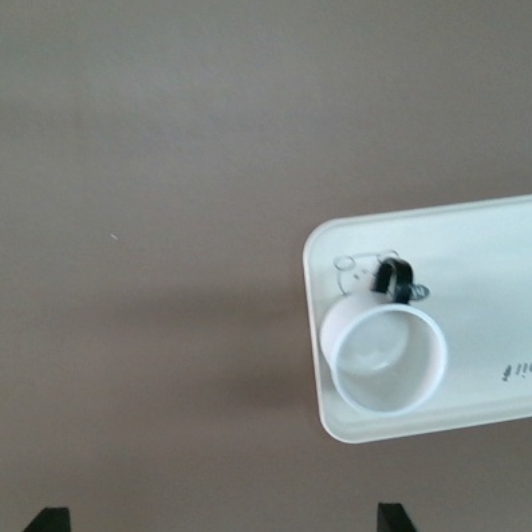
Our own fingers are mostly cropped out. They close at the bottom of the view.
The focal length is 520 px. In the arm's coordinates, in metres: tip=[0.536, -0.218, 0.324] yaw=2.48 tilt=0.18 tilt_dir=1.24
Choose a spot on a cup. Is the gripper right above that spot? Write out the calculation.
Cup: pixel (382, 345)
Spot straight below the gripper: (227, 297)
Gap right in the picture: about 0.148 m
Gap up in the picture: about -0.052 m
Picture right, in the arm's axes = (cos(yaw), sin(yaw)) = (cos(2.48), sin(2.48)) = (-0.789, 0.614)
Picture up, in the arm's axes = (-sin(yaw), cos(yaw)) = (-0.614, -0.789)
Move = gap right * picture right + gap up * picture up = 0.148 * (-0.789, 0.614) + (-0.052) * (-0.614, -0.789) = (-0.085, 0.132) m
New position = tip + move = (0.536, -0.218) + (-0.085, 0.132) = (0.451, -0.086) m
Distance to move = sqrt((-0.085)^2 + 0.132^2) = 0.157 m
Lined up (within 0.02 m)? 0.157 >= 0.02, so no
